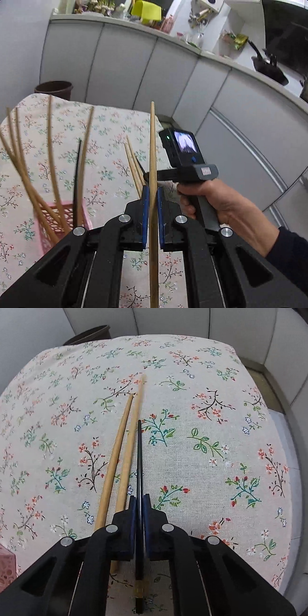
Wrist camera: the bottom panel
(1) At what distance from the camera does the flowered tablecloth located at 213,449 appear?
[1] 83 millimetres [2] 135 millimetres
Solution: 2
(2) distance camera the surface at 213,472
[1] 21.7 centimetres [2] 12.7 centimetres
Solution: 2
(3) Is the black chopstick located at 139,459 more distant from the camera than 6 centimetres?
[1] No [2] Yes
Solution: 2
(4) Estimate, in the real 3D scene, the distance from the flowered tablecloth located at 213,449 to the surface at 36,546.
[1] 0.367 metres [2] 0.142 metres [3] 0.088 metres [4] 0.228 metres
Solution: 4
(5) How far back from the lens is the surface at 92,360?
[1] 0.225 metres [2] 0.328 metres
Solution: 1
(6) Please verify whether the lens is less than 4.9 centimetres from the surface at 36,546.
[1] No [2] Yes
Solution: 1
